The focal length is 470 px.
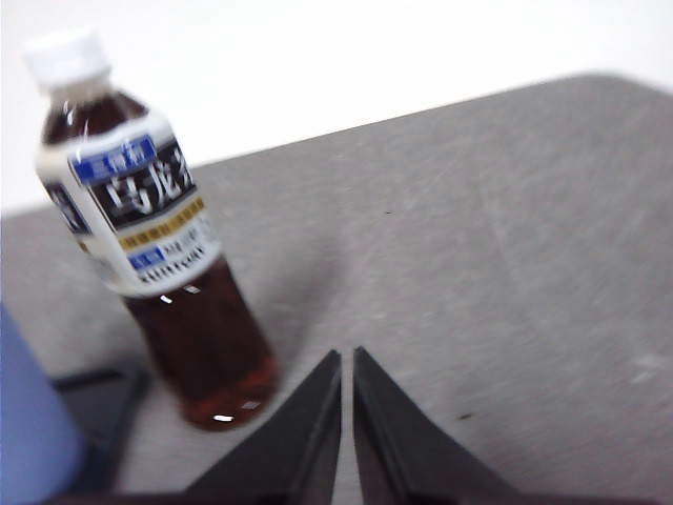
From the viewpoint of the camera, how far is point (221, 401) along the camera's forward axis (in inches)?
10.28

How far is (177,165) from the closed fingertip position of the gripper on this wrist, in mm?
141

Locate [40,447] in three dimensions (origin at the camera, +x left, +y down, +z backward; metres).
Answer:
(0.164, 0.106, -0.255)

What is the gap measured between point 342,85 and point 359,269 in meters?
0.370

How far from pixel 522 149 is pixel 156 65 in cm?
47.0

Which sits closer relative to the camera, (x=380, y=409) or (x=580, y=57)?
(x=380, y=409)

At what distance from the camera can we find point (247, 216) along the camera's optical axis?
52.3 cm

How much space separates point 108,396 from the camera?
322 mm

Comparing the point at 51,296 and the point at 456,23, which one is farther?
the point at 456,23

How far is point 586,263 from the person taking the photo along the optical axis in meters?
0.336

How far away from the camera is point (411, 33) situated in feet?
2.101

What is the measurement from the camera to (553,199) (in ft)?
1.375

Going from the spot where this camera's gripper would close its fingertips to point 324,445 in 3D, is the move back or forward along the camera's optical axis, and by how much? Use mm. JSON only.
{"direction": "back", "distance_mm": 33}

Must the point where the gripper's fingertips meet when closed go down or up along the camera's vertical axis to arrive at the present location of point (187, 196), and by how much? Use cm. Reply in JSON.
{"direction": "up", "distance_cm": 5.6}

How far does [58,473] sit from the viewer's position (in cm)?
26.6

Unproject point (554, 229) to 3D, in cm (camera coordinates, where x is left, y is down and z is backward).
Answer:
(-16.7, -1.7, -37.9)

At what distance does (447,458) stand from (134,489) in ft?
0.818

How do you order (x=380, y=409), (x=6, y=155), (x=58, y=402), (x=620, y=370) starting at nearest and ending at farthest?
1. (x=380, y=409)
2. (x=620, y=370)
3. (x=58, y=402)
4. (x=6, y=155)

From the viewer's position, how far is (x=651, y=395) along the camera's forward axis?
24.0 cm

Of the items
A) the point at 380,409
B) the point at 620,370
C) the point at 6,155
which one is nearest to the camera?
the point at 380,409

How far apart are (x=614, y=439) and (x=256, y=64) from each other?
1.929ft

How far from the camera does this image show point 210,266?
23.9 cm

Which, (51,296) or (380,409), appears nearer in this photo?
(380,409)

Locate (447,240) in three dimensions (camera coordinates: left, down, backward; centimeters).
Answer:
(-8.6, -0.9, -39.9)

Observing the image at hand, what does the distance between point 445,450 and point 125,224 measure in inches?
6.92

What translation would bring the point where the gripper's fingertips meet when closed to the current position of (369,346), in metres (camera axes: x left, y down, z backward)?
(-0.015, 0.034, -0.190)

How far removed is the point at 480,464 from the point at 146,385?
305mm
